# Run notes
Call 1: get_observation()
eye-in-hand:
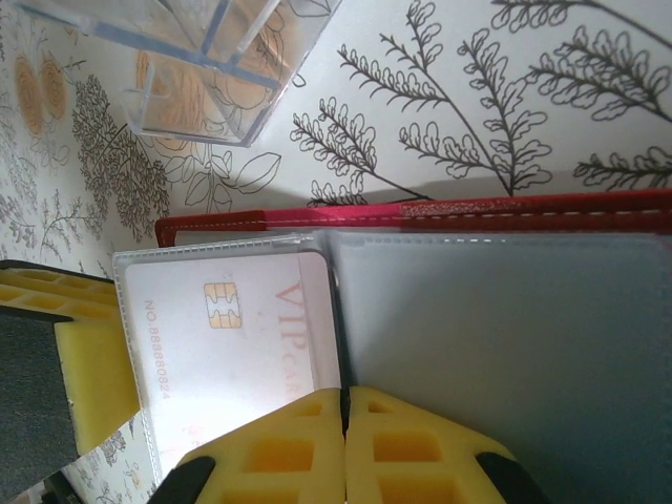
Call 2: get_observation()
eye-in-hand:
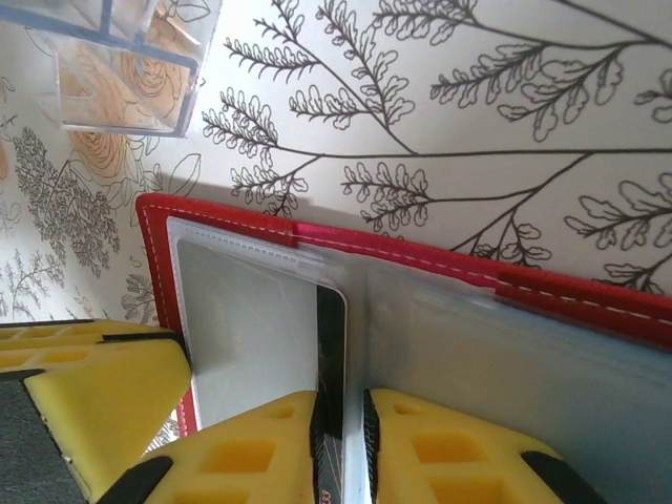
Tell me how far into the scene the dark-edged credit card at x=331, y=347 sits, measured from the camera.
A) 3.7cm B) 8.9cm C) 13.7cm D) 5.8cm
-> B) 8.9cm
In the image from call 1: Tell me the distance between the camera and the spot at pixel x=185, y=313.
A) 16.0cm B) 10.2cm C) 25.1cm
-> B) 10.2cm
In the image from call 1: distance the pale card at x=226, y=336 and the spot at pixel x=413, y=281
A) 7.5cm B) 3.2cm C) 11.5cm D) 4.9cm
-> D) 4.9cm
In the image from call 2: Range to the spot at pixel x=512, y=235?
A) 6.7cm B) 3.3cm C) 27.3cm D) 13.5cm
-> A) 6.7cm
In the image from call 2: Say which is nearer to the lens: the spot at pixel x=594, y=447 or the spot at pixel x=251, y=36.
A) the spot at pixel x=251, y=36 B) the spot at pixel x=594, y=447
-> B) the spot at pixel x=594, y=447
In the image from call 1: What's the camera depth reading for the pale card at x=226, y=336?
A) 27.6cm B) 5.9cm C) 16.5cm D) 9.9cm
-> D) 9.9cm
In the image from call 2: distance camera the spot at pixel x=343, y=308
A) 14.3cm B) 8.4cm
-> B) 8.4cm
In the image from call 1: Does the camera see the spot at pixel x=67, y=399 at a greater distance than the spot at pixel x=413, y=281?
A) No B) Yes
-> B) Yes
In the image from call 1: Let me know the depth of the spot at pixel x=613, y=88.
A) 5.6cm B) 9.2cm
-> A) 5.6cm
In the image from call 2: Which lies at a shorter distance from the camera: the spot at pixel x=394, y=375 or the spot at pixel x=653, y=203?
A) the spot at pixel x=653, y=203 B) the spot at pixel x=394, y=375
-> A) the spot at pixel x=653, y=203
